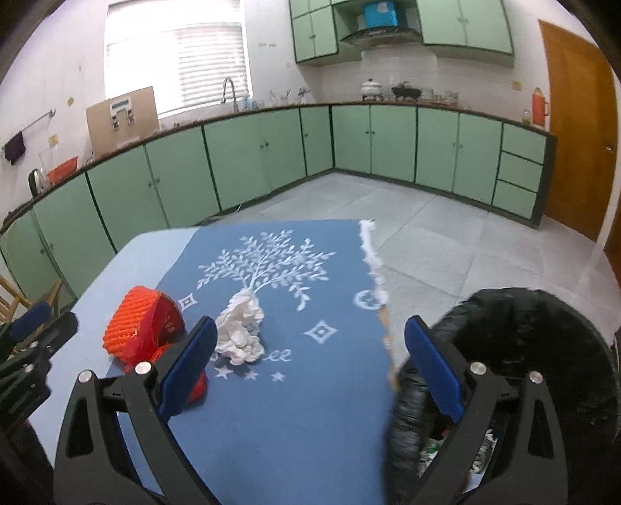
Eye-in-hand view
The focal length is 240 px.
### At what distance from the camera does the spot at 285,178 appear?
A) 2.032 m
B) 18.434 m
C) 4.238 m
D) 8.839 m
A

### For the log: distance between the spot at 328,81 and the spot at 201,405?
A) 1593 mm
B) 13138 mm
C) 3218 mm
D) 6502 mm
C

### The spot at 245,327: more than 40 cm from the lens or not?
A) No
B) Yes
A

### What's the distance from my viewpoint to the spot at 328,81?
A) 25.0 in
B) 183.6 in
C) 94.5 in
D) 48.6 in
C

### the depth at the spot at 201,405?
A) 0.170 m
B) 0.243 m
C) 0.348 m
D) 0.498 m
A

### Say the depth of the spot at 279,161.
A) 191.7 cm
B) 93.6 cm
A

